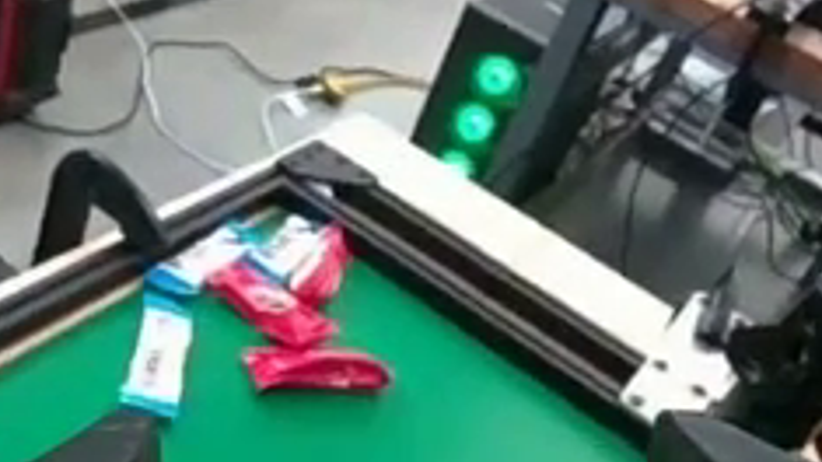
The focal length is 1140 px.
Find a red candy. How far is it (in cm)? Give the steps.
Location: (292, 327)
Edge pixels: (218, 273), (315, 341)
Size in pixels = √((315 − 218)² + (341 − 273)²) = 118 px
Actual size ≈ 7.9 cm
Distance from the camera = focal length × actual size ÷ size in pixels = 1140 × 7.9 ÷ 118 = 76.3 cm
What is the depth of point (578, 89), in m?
2.127
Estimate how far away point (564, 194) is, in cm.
266.5
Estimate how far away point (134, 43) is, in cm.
284.5
